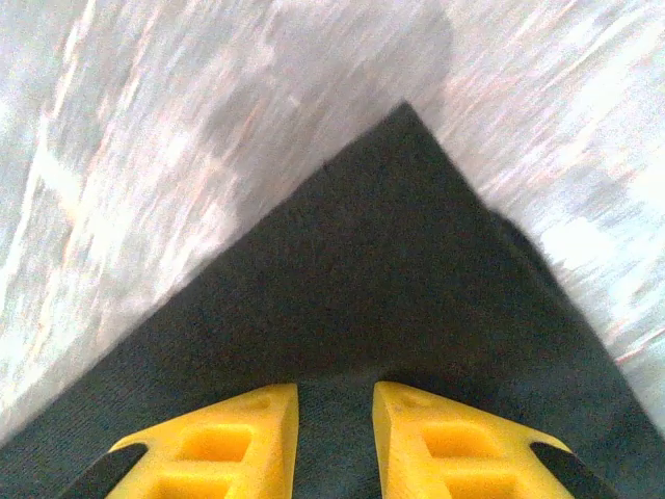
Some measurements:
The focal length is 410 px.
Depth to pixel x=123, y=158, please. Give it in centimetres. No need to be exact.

7 centimetres

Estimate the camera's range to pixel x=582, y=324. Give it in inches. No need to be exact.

3 inches

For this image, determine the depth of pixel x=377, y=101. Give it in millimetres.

69 millimetres

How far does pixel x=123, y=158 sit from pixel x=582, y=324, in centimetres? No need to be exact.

10 centimetres

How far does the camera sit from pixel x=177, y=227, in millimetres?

80 millimetres

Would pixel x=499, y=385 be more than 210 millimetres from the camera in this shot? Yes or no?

No

